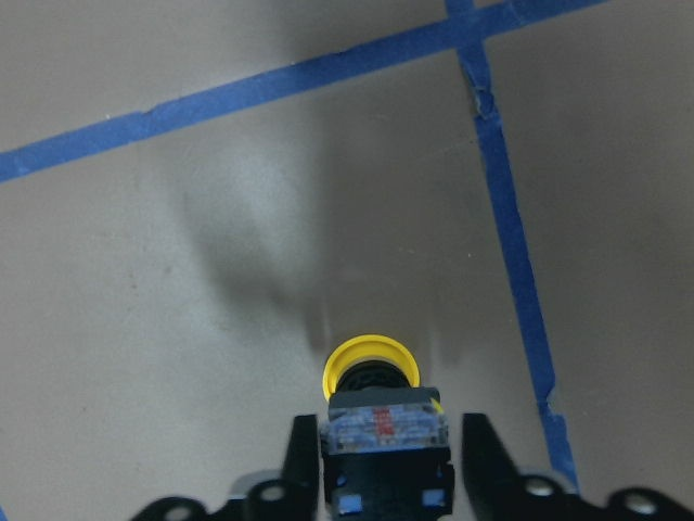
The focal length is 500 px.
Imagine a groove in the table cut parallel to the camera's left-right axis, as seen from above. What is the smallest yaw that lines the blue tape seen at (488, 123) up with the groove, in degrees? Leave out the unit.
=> 74
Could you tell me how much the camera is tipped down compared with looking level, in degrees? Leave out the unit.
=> 78
